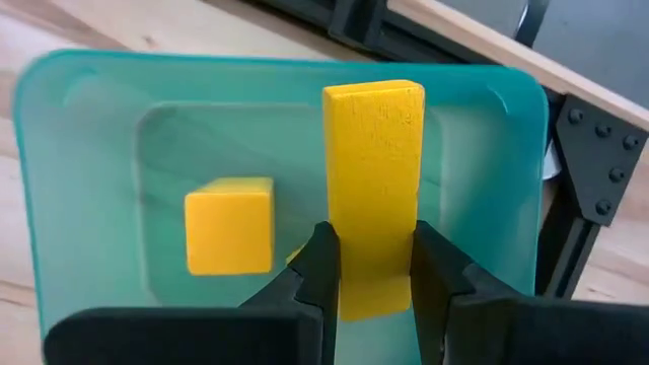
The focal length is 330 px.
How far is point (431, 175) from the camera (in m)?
0.194
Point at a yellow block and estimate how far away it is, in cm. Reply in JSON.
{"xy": [375, 110], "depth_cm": 8.0}
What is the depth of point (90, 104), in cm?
15.9
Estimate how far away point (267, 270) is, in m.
0.119
